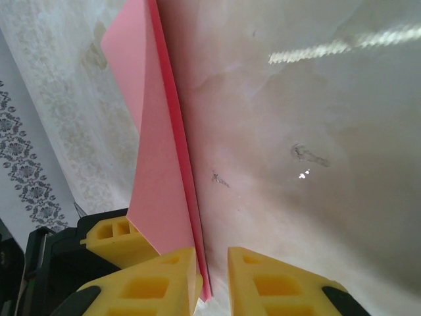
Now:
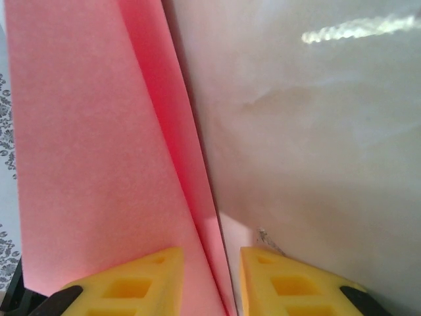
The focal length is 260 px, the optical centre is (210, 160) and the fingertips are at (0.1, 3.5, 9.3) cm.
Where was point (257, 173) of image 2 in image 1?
[207, 131]
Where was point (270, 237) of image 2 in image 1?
[219, 176]
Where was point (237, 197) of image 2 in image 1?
[199, 153]
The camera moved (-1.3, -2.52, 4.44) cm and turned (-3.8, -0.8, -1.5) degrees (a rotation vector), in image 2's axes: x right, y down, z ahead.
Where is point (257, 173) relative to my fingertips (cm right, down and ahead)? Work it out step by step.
In image 1: (207, 131)
Lens distortion: small
With the camera's turn undone = (207, 131) rotated by (3.8, 0.8, 1.5) degrees = (212, 113)
Shift in y = 113 - 173 = -60 px
Pixels from centre = 113 - 160 = -47 px
Depth = (focal length × move down - pixels from centre × move ahead) / shift = (260 × (-2.52) - (-47) × 4.44) / (-60) = (-655.2 - (-208.68)) / (-60) = -446.52 / (-60) = 7.4 cm
Right of the camera = (x - centre x) × depth / focal length = (257 - 210) × 7.4 / 260 = 1.3 cm
Down from the camera = (y - centre y) × depth / focal length = (173 - 160) × 7.4 / 260 = 0.4 cm
Offset = (right, down, depth) - fingertips = (1.3, 0.4, 7.4) - (0.1, 3.5, 9.3) = (1.2, -3.1, -1.9) cm
Is that point where the fingertips would close? no
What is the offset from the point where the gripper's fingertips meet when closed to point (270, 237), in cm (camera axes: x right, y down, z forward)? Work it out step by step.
In image 1: (219, 176)
Lens distortion: small
With the camera's turn undone = (219, 176) rotated by (3.8, 0.8, 1.5) degrees = (222, 159)
Shift in y = 159 - 237 = -78 px
Pixels from centre = 159 - 160 = -1 px
Depth = (focal length × move down - pixels from centre × move ahead) / shift = (260 × (-2.52) - (-1) × 4.44) / (-78) = (-655.2 - (-4.44)) / (-78) = -650.76 / (-78) = 8.3 cm
Right of the camera = (x - centre x) × depth / focal length = (270 - 210) × 8.3 / 260 = 1.9 cm
Down from the camera = (y - centre y) × depth / focal length = (237 - 160) × 8.3 / 260 = 2.5 cm
Offset = (right, down, depth) - fingertips = (1.9, 2.5, 8.3) - (0.1, 3.5, 9.3) = (1.8, -1.0, -1.0) cm
Is that point where the fingertips would close? maybe
